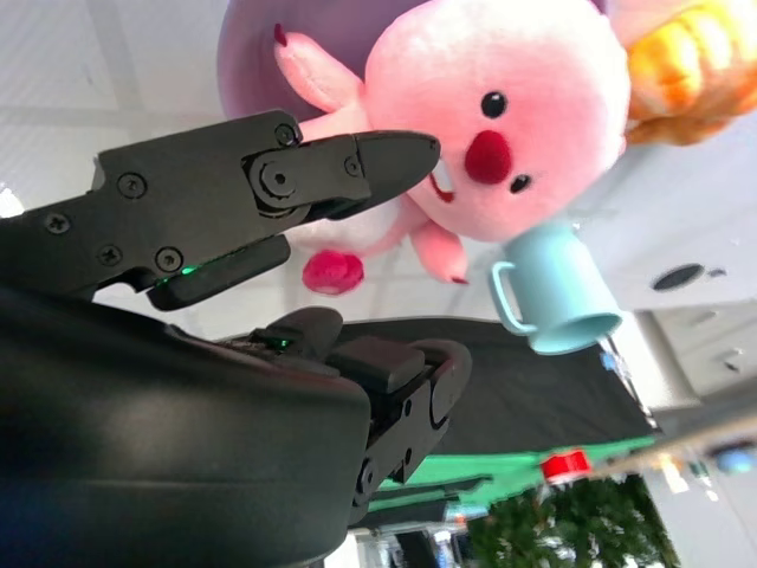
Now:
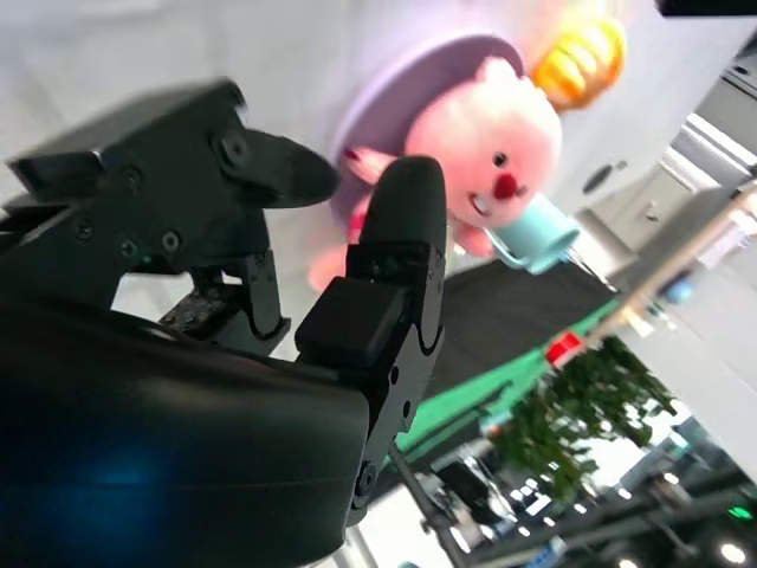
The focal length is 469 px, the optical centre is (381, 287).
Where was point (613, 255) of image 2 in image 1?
[670, 388]
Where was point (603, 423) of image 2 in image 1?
[595, 563]
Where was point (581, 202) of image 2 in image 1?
[646, 301]
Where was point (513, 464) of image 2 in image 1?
[482, 562]
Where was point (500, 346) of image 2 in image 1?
[491, 431]
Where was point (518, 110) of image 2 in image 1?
[556, 27]
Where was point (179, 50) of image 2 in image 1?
out of view
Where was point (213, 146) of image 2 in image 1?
on the gripper
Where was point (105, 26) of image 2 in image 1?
out of view
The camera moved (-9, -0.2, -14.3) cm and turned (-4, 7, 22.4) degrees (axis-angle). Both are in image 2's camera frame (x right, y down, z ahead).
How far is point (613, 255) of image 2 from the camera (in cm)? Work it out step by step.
Match in image 1: (670, 388)
Lens distortion: small
With the camera's turn undone = (670, 388) rotated by (4, -7, -22.4) degrees = (605, 251)
Shift in x = 605 - 613 = -8 px, too small to triangulate
Estimated depth ~ 174.8 cm
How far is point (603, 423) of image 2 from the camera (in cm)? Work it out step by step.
Match in image 1: (595, 563)
Lens distortion: small
With the camera's turn undone = (595, 563) rotated by (4, -7, -22.4) degrees = (599, 426)
Shift in x = 599 - 603 = -4 px, too small to triangulate
Estimated depth ~ 392.0 cm
